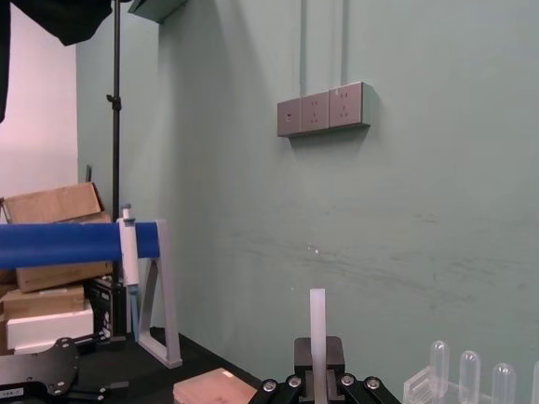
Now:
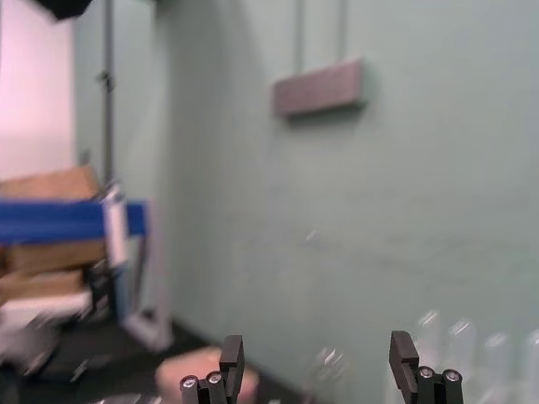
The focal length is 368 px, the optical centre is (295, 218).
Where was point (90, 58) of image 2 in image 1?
[95, 76]
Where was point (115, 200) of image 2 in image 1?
[127, 223]
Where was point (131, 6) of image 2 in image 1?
[137, 28]
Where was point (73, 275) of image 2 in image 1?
[74, 291]
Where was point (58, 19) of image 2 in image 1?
[64, 45]
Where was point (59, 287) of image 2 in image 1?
[63, 303]
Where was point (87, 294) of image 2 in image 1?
[89, 311]
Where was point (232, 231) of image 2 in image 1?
[237, 248]
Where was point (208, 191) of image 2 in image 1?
[213, 208]
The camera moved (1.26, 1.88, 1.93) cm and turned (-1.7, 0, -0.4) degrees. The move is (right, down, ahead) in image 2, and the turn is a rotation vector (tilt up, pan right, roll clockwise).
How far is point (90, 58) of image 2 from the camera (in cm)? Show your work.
Same point in image 1: (95, 76)
Lens distortion: small
With the camera's turn undone = (95, 76) rotated by (1.7, 0, 0.4) degrees = (94, 62)
Shift in x = 94 - 90 = 4 px, too small to triangulate
Depth by eye ≈ 211.2 cm
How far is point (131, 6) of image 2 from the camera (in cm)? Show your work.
Same point in image 1: (137, 28)
Lens distortion: small
With the camera's turn undone = (137, 28) rotated by (1.7, 0, 0.4) degrees = (136, 13)
Shift in y = 13 - 6 = 7 px, too small to triangulate
Depth by eye ≈ 162.0 cm
